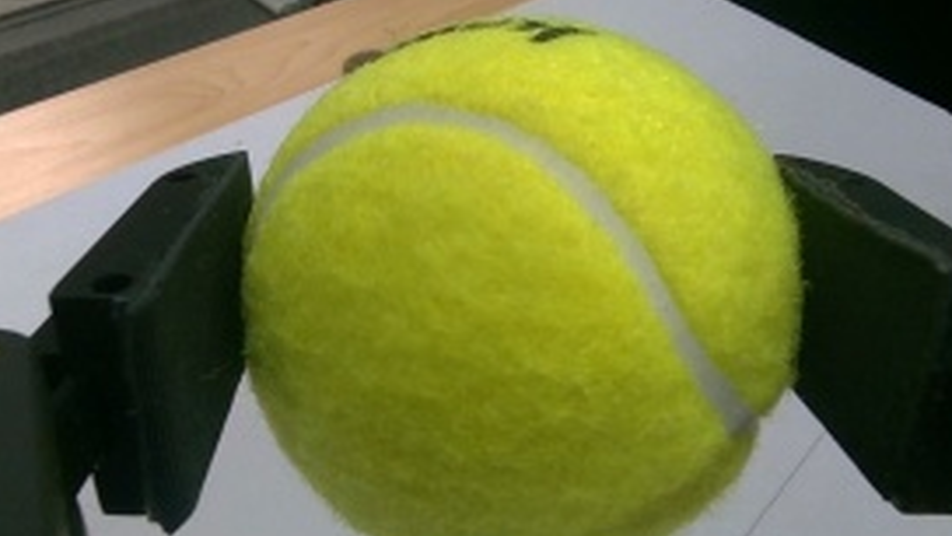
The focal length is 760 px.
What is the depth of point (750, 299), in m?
0.085
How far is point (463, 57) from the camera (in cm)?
8.7
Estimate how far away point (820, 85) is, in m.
0.488
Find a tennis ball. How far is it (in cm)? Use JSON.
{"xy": [523, 285], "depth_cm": 7.8}
